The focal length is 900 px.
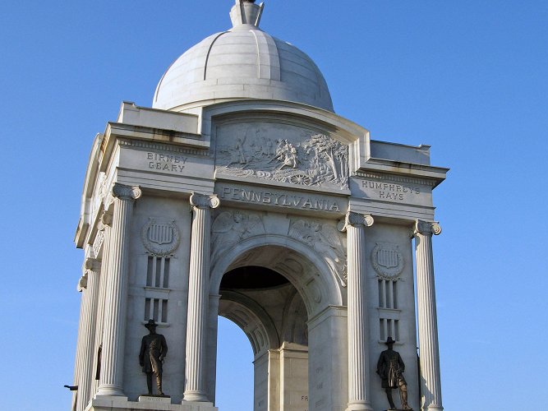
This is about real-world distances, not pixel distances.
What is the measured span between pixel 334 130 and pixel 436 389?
379 inches

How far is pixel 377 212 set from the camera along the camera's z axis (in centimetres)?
3142

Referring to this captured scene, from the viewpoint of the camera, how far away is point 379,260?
1230 inches

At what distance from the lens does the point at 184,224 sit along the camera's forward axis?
29577 mm

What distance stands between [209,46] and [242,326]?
12.4 m

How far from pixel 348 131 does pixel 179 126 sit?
607cm

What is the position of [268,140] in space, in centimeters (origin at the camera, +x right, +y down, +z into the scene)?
(-20, -227, 3137)

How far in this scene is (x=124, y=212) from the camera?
94.0 ft

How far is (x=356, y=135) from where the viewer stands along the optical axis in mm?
32314

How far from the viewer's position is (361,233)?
30939 mm

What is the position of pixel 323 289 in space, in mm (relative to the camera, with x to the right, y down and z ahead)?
(1701, 2906, 31220)

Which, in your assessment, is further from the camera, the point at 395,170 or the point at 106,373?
the point at 395,170

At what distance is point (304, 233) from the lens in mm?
31125

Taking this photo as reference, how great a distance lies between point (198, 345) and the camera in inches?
1090

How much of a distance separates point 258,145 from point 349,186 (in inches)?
138

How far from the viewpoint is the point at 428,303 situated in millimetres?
30659

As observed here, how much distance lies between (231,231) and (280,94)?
20.9 ft

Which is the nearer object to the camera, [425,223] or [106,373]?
[106,373]

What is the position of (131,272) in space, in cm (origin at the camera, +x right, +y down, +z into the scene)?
(-451, 211, 2854)

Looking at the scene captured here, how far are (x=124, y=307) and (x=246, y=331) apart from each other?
12.6 metres
